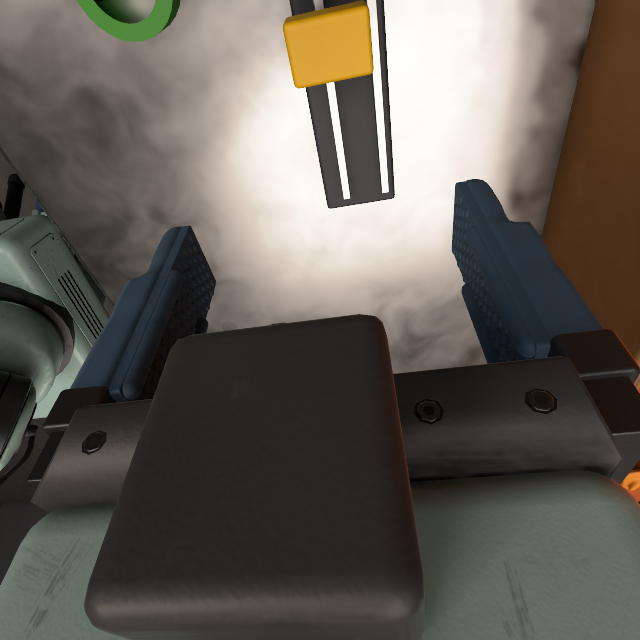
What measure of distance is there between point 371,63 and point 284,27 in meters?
0.054

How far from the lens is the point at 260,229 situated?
1.315 ft

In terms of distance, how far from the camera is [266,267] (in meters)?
0.433

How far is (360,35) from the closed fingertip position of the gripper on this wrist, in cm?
15.7

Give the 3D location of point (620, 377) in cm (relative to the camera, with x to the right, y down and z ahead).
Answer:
(5.7, 1.1, 7.8)

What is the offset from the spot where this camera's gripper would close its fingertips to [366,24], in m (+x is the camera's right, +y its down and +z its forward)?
(0.025, -0.136, 0.078)

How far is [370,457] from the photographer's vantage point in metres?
0.041

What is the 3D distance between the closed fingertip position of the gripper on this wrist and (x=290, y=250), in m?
0.268

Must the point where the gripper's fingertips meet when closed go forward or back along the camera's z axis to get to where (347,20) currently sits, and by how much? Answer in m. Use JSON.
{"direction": "forward", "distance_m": 0.076}

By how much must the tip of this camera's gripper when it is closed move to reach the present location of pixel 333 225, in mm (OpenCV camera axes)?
(12, -60, 242)

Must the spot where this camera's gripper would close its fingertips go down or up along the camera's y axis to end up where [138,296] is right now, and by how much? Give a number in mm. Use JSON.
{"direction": "down", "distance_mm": 24}

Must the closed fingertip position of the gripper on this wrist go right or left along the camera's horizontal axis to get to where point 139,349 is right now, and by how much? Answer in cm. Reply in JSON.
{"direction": "left", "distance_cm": 4.9}

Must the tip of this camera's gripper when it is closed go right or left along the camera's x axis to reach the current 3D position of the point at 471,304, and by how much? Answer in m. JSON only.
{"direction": "right", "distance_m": 0.046}

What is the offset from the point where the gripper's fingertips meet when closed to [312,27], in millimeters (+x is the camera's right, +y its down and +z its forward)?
(-6, -135, 79)

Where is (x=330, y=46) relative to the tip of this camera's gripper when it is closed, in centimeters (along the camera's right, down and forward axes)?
(0.5, -12.9, 8.5)

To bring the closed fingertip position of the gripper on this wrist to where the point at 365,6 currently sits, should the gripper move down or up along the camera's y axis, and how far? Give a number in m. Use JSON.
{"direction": "up", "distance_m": 0.143}

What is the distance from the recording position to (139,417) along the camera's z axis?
7.8cm

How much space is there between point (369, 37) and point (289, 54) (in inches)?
1.87

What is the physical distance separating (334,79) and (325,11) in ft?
0.112

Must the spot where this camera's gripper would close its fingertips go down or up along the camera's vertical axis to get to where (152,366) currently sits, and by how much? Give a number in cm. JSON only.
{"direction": "down", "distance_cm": 4.4}
